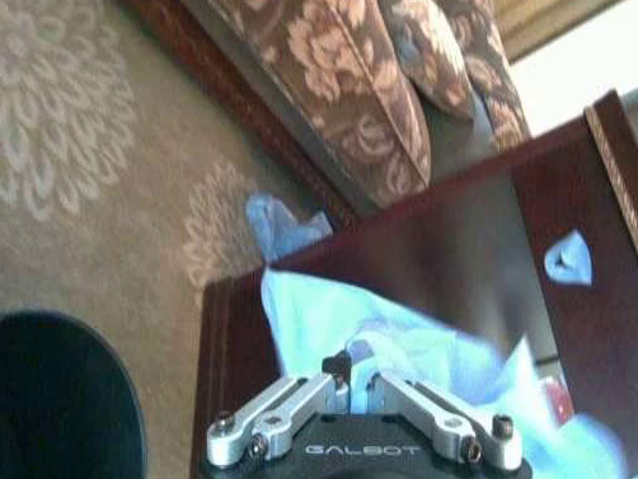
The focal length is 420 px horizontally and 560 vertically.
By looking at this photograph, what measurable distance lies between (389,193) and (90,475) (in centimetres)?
90.8

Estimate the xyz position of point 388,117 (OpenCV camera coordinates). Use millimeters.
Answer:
(171, -227, 1015)

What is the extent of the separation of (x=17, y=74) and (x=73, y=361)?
0.448 m

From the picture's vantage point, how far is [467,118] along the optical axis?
1.286 m

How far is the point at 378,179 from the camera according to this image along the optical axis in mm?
1146

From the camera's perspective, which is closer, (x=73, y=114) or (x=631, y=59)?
(x=73, y=114)

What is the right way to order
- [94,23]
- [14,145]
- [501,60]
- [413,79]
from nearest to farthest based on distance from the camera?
[14,145] < [94,23] < [413,79] < [501,60]

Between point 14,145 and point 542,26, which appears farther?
point 542,26

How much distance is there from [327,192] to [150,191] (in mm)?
594

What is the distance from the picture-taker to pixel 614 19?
2.436m

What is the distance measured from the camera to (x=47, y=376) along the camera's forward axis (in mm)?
480

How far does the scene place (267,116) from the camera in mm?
1076

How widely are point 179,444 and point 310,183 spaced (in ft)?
2.267

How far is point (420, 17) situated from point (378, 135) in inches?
14.33

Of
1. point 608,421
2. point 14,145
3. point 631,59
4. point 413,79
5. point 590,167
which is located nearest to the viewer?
point 608,421

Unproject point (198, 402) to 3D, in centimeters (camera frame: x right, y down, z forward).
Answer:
(-23.6, 23.9, 82.0)

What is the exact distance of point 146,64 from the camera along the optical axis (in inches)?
37.20

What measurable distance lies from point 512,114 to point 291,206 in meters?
0.760

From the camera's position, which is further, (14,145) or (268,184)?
(268,184)

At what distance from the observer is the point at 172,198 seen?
911mm

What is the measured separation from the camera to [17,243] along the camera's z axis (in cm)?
62.9

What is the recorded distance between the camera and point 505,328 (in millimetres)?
598

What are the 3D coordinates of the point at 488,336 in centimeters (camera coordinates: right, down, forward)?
(25.0, 10.6, 60.5)
